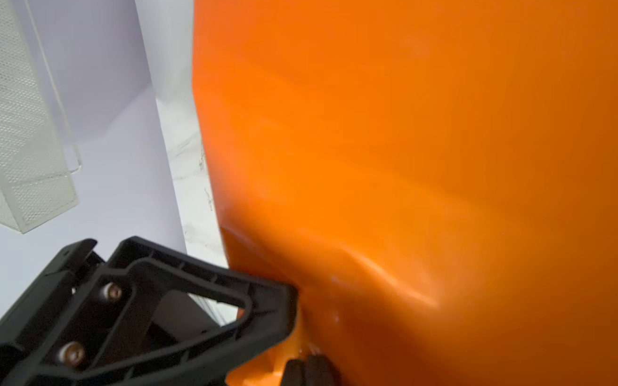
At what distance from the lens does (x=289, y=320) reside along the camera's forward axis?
0.093m

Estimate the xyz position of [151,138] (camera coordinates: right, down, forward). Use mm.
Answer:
(-271, -87, 540)

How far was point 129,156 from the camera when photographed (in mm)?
532

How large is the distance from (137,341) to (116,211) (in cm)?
51.9

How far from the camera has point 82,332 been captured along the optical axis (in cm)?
10.3

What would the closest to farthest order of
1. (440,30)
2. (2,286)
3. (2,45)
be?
(440,30) < (2,45) < (2,286)

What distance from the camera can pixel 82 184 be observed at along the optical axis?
501 millimetres

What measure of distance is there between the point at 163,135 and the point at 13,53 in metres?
0.207

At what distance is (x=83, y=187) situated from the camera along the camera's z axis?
19.78 inches

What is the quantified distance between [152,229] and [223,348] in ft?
1.906

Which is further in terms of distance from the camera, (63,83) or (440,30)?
(63,83)

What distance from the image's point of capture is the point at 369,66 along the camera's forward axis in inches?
2.14

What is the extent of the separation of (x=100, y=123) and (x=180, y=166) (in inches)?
5.72

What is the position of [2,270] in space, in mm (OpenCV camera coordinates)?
(-464, 110, 470)

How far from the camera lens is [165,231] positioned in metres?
0.616

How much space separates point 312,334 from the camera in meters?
0.099

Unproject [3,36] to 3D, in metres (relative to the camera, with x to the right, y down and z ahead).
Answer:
(-0.300, -0.143, 0.306)

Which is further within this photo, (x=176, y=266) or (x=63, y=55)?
(x=63, y=55)

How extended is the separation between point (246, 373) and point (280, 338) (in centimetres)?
3.6

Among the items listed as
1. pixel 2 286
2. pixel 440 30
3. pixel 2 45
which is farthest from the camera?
pixel 2 286

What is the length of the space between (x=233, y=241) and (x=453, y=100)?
0.259 ft

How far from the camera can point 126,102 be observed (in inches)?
19.70

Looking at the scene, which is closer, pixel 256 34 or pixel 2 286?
pixel 256 34
